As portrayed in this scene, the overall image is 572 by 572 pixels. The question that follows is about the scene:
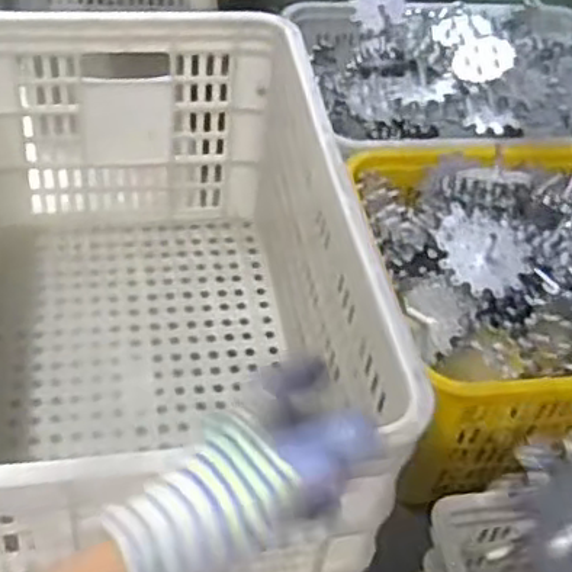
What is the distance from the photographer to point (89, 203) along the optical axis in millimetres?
983

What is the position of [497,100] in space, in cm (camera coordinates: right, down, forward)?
(40.7, -35.9, 161.7)

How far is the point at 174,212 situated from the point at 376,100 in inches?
31.52

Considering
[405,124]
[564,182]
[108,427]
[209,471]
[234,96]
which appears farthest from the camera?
[405,124]

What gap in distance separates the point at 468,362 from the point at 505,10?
0.866 metres

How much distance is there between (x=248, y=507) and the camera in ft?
1.170

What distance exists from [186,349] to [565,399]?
67.8 cm

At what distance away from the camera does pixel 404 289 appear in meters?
1.457

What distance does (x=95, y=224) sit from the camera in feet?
3.275

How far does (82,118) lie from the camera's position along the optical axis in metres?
0.897

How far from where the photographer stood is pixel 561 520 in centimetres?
49.8

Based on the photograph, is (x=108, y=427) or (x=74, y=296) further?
(x=74, y=296)

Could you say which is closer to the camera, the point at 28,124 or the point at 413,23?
the point at 28,124

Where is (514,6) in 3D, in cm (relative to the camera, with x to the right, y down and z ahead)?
(50.0, -61.2, 181.1)

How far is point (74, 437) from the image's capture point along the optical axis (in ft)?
2.678

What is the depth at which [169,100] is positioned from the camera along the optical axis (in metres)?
0.896

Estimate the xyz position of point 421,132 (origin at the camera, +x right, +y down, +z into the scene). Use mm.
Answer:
(267, -304, 1655)

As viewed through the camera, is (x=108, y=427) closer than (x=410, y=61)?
Yes

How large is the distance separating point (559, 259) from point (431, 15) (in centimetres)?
67.7

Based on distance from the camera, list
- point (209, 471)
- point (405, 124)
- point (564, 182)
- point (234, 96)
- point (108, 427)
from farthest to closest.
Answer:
point (405, 124) → point (564, 182) → point (234, 96) → point (108, 427) → point (209, 471)

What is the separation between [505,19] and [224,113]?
109.3cm

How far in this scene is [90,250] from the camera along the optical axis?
98.0 cm

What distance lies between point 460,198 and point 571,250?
0.678 ft
